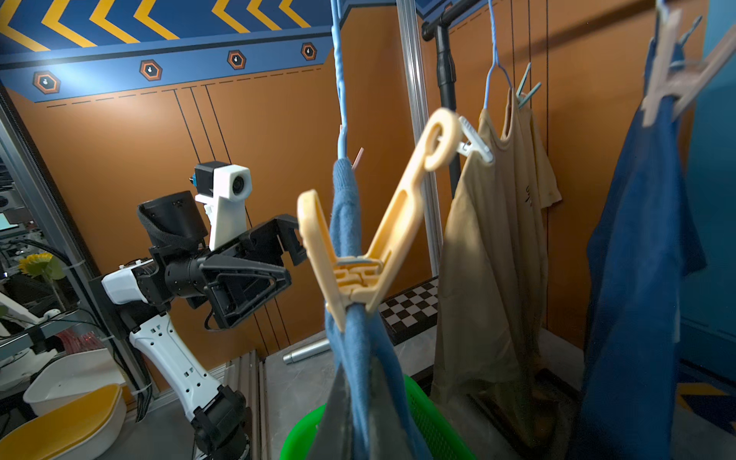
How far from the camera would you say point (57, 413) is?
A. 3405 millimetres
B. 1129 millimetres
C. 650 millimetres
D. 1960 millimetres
C
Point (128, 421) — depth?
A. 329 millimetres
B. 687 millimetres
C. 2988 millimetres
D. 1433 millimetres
B
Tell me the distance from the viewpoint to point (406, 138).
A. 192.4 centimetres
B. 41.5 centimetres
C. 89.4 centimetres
C
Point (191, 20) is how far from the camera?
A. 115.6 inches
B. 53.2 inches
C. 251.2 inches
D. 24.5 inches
D
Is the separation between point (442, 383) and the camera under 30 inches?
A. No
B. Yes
B
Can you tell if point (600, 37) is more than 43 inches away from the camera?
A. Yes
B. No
B
